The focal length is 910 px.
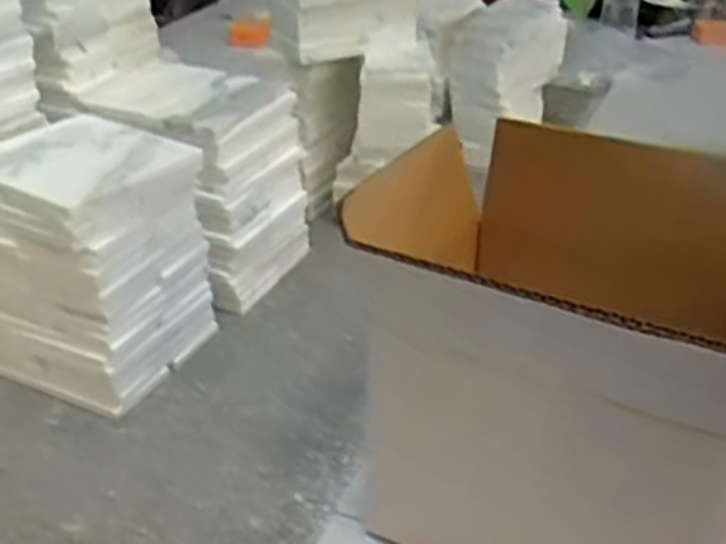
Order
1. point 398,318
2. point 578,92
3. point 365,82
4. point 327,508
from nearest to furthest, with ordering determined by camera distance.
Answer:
point 398,318, point 327,508, point 365,82, point 578,92

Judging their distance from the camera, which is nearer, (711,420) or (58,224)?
(711,420)

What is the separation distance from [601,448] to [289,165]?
0.597 metres

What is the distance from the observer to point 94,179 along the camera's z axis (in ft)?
2.419

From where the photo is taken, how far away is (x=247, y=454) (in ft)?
2.448

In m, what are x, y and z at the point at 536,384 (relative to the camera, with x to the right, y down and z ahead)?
(0.098, 0.064, 0.522)

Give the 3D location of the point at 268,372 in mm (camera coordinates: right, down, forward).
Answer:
(-89, 94, 849)

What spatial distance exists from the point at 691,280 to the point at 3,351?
1.934ft

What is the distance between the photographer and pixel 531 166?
26.14 inches

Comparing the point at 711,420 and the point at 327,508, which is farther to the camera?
the point at 327,508

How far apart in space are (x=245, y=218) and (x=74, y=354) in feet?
0.792

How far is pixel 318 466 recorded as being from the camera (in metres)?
0.733

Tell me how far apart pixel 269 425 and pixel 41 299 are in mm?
223

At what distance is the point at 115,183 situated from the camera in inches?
28.96

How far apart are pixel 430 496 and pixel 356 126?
0.626 meters

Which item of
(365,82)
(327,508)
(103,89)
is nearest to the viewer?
(327,508)

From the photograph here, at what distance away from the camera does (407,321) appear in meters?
0.572

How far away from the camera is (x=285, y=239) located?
1.006m

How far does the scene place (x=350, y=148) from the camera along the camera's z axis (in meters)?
1.159

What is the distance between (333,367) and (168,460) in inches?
6.91

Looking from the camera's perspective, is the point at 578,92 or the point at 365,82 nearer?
the point at 365,82

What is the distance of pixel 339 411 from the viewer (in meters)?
0.782

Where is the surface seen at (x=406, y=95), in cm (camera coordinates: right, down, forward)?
(5.0, -20.7, 107.1)
